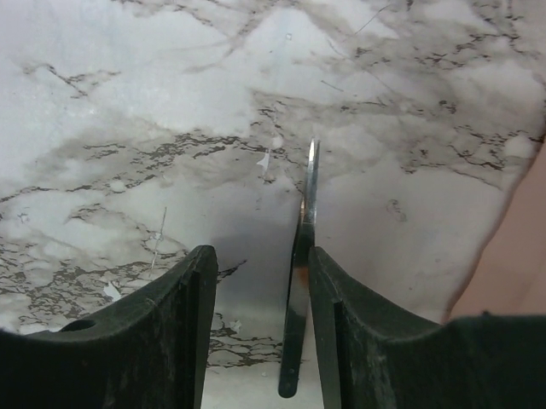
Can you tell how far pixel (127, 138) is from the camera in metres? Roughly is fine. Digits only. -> 0.14
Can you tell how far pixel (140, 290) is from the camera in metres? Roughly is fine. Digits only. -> 0.10
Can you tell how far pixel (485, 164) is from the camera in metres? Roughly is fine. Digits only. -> 0.16
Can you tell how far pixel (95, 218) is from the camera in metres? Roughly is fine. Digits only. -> 0.15
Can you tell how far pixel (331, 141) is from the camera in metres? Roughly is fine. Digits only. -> 0.15
